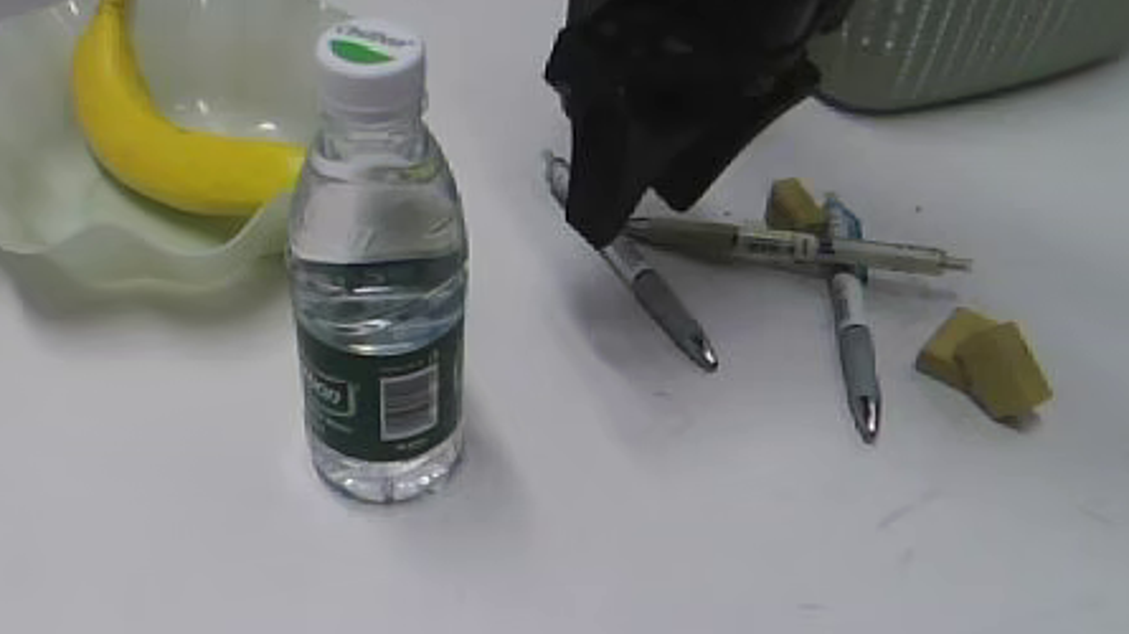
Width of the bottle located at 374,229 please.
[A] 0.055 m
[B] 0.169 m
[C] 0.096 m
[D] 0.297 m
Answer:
A
